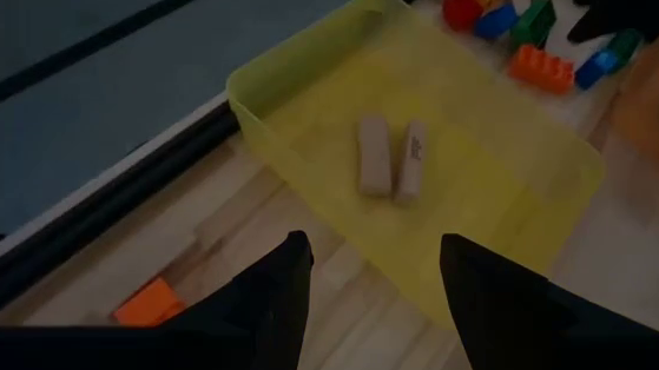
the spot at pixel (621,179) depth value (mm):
374
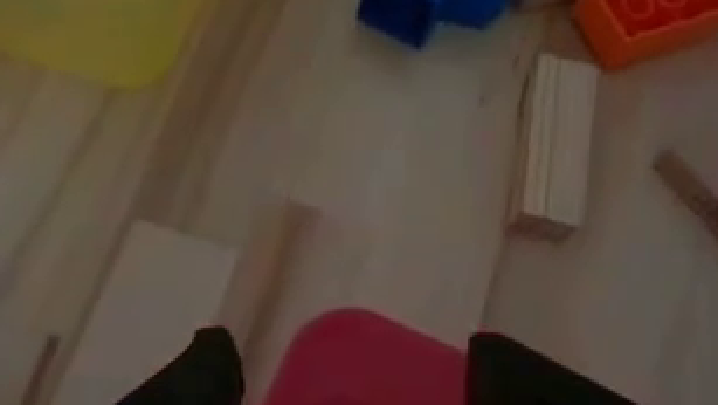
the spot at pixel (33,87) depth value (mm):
296
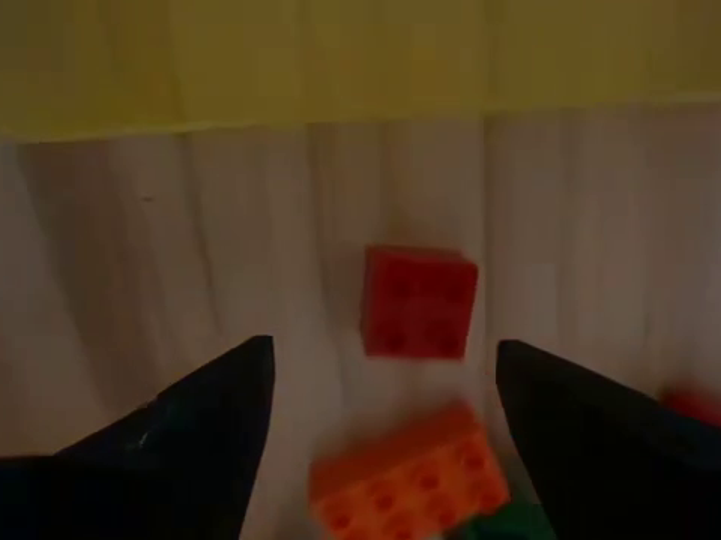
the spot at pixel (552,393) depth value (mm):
84
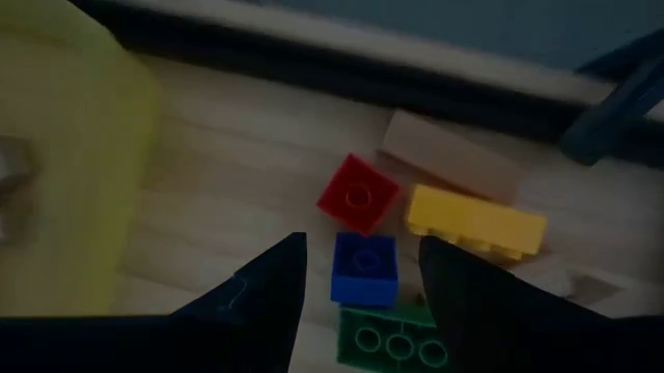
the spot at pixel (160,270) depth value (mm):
198
